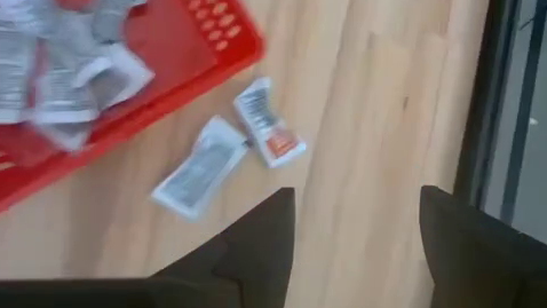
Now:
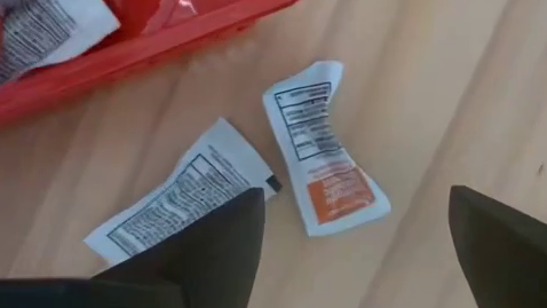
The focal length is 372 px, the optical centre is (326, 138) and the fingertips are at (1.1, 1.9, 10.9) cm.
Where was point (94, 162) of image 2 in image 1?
[144, 155]
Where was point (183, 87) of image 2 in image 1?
[190, 103]
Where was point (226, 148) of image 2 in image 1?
[219, 130]
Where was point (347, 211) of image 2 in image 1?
[286, 151]
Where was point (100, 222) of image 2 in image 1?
[157, 184]
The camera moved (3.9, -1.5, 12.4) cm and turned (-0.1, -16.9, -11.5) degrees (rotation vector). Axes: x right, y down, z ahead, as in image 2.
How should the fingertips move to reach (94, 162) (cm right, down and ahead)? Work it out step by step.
Same point in image 1: (144, 155)
Lens distortion: small
Corrected for the turn = (144, 155) rotated by (0.1, 16.9, 11.5) degrees = (266, 130)
Disparity in x = 266 − 94 = 172 px
Pixels from centre = 266 − 326 = -60 px
Depth = (focal length × move right − pixels from centre × move ahead) ÷ disparity = (372 × 3.9 − (-60) × 12.4) ÷ 172 = (1450.8 − (-744)) ÷ 172 = 2194.8 ÷ 172 = 12.8 cm
Right of the camera = (x − centre x) × depth ÷ focal length = (94 − 326) × 12.8 ÷ 372 = -8.0 cm
Down from the camera = (y − centre y) × depth ÷ focal length = (162 − 138) × 12.8 ÷ 372 = 0.8 cm
Offset = (right, down, depth) − fingertips = (-8.0, 0.8, 12.8) − (1.1, 1.9, 10.9) = (-9.1, -1.1, 1.9) cm
Between the fingers? no
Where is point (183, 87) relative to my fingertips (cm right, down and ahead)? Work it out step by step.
Same point in image 1: (190, 103)
Lens distortion: small
Corrected for the turn = (190, 103) rotated by (0.1, 16.9, 11.5) degrees = (314, 90)
Disparity in x = 314 − 183 = 131 px
Pixels from centre = 314 − 326 = -12 px
Depth = (focal length × move right − pixels from centre × move ahead) ÷ disparity = (372 × 3.9 − (-12) × 12.4) ÷ 131 = (1450.8 − (-148.8)) ÷ 131 = 1599.6 ÷ 131 = 12.2 cm
Right of the camera = (x − centre x) × depth ÷ focal length = (183 − 326) × 12.2 ÷ 372 = -4.7 cm
Down from the camera = (y − centre y) × depth ÷ focal length = (87 − 138) × 12.2 ÷ 372 = -1.7 cm
Offset = (right, down, depth) − fingertips = (-4.7, -1.7, 12.2) − (1.1, 1.9, 10.9) = (-5.8, -3.6, 1.3) cm
Between the fingers? no
